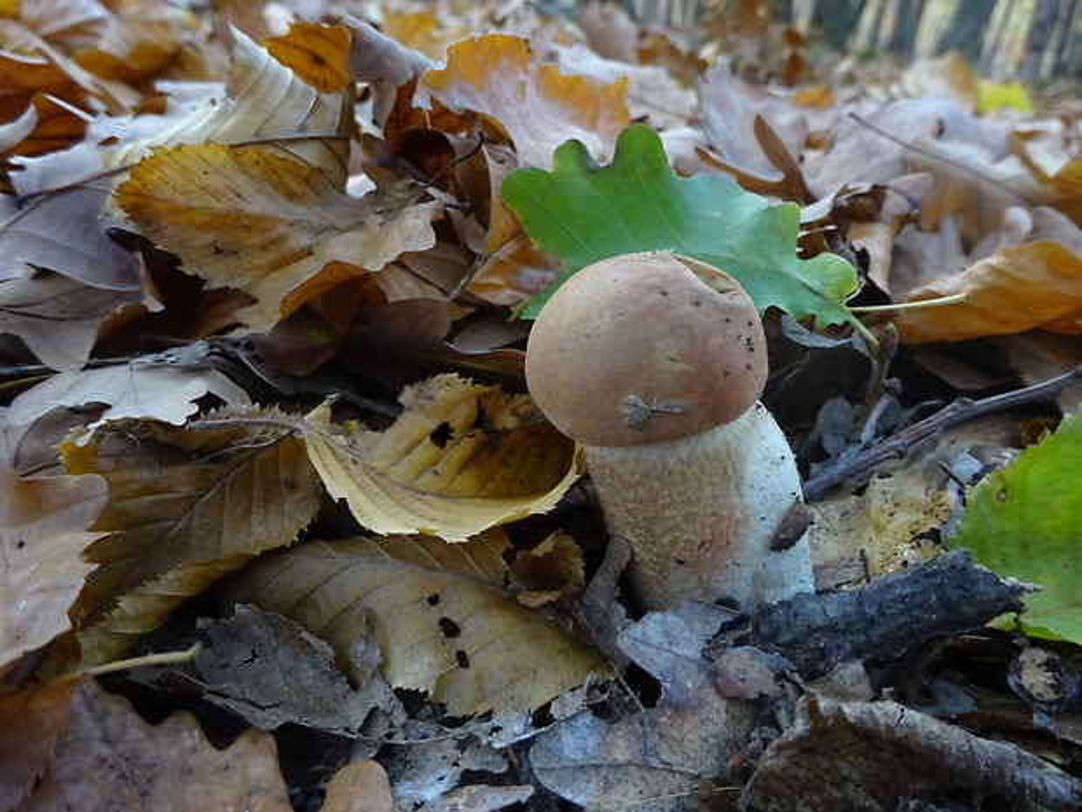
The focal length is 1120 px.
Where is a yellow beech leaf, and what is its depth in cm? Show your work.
Pixel: (428, 617)
Endpoints: (257, 561), (606, 673)
Size in the image = √((606 - 257)² + (673 - 561)²) = 367 px
Physical size ≈ 8.2 cm
Distance = focal length · physical size / size in the image = 1120 · 8.2 / 367 = 25.0 cm
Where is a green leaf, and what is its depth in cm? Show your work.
Pixel: (671, 222)
Endpoints: (506, 180), (856, 278)
Size in the image = √((856 - 506)² + (278 - 180)²) = 363 px
Physical size ≈ 9.3 cm
Distance = focal length · physical size / size in the image = 1120 · 9.3 / 363 = 28.7 cm
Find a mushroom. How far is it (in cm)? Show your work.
Pixel: (676, 426)
Endpoints: (599, 262), (756, 605)
Size in the image = √((756 - 599)² + (605 - 262)²) = 377 px
Physical size ≈ 7.7 cm
Distance = focal length · physical size / size in the image = 1120 · 7.7 / 377 = 22.9 cm
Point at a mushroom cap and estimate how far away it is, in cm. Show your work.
Pixel: (646, 351)
Endpoints: (526, 367), (763, 336)
Size in the image = √((763 - 526)² + (367 - 336)²) = 239 px
Physical size ≈ 4.7 cm
Distance = focal length · physical size / size in the image = 1120 · 4.7 / 239 = 22.0 cm
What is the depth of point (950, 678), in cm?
24.2
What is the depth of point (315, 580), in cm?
25.2
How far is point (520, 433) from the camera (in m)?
0.280
